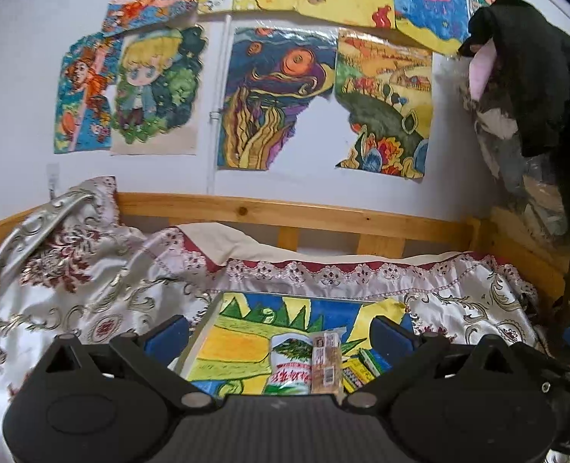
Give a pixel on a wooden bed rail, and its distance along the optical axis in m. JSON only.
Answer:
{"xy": [277, 210], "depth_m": 0.636}

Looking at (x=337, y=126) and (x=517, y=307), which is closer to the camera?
(x=517, y=307)

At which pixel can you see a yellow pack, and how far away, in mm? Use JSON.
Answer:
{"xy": [354, 374], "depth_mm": 363}

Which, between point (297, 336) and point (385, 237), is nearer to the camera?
point (297, 336)

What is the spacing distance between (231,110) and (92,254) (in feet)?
1.468

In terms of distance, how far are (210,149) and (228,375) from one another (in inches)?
20.17

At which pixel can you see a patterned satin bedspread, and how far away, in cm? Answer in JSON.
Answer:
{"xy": [86, 290], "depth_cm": 41.6}

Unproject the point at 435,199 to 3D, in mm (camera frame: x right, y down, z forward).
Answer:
(406, -92, 684)

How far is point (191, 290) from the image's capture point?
552mm

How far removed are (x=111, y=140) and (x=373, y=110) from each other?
693 millimetres

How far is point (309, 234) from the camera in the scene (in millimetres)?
654

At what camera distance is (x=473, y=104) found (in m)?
0.494

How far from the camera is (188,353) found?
1.272 ft

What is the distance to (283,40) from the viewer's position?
583 millimetres

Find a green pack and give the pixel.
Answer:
(371, 360)

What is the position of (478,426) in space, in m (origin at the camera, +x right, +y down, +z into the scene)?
(0.042, 0.041, 0.039)

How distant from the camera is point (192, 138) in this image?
0.651 metres

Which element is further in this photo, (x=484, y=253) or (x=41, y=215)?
(x=484, y=253)

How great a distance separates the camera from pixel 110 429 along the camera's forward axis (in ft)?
0.128

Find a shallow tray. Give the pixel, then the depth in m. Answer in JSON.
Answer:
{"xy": [201, 328], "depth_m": 0.446}

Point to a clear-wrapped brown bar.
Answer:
(327, 362)

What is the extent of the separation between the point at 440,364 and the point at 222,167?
66.2 cm

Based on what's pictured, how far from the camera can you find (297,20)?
0.565 metres
